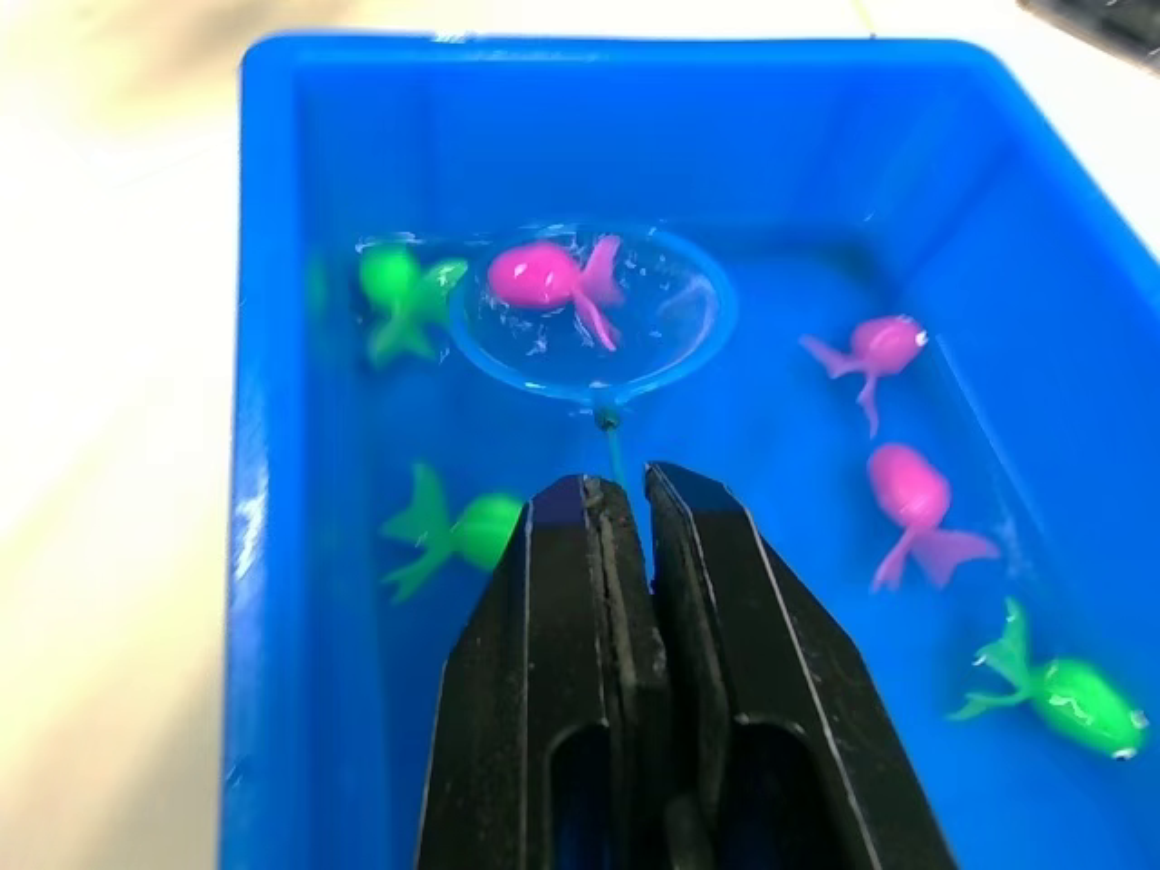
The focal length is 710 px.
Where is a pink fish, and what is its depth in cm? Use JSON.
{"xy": [537, 276], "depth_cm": 18.3}
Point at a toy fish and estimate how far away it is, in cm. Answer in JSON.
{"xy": [405, 294], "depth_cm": 18.4}
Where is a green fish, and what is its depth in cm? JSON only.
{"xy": [1077, 702], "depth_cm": 15.4}
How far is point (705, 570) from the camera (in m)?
0.068
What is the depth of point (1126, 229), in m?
0.164
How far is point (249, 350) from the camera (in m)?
0.117
